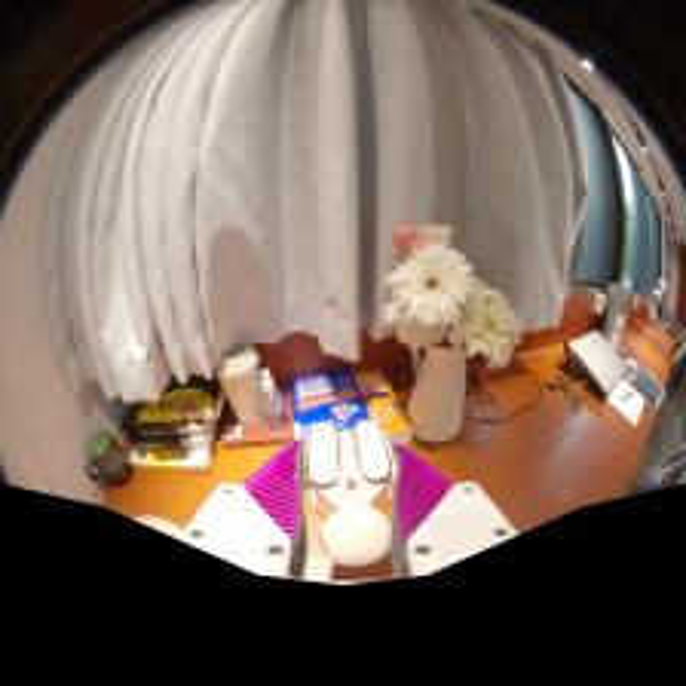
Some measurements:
> Not the pixel distance, the real one: how far is pixel (x=179, y=525) from pixel (x=258, y=240)? Tell me briefly.
About 0.510m, straight-line.
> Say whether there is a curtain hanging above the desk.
Yes, a light grey curtain hangs above the desk.
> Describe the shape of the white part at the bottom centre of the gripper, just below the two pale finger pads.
Rounded, like an oval
> Distance between pixel (x=393, y=258) and the desk @ (x=522, y=414) please
Tell me briefly.
Roughly 0.484m.
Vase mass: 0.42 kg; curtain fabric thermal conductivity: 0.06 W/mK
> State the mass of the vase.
0.42 kg
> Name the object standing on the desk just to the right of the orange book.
It is a pale vase holding flowers.
